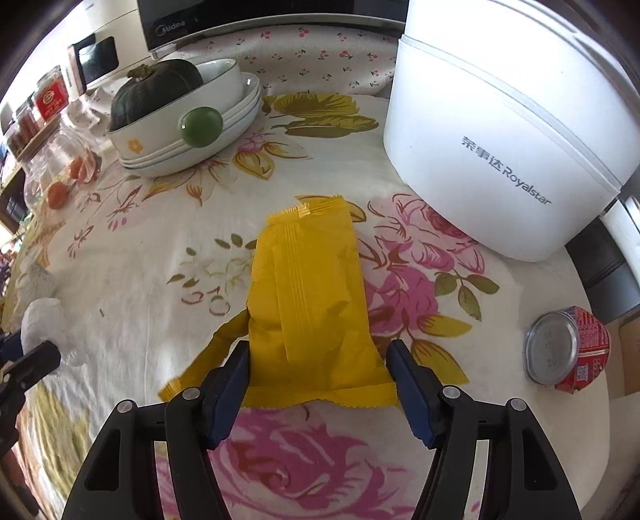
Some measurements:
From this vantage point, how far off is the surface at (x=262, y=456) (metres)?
0.103 m
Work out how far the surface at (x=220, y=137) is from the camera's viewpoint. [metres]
0.173 m
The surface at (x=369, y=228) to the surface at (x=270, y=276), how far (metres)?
0.085 m
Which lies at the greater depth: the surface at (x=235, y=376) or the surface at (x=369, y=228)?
the surface at (x=369, y=228)
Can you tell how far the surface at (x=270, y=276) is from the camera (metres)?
0.117 m
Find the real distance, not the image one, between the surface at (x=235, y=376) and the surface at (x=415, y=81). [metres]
0.196 m
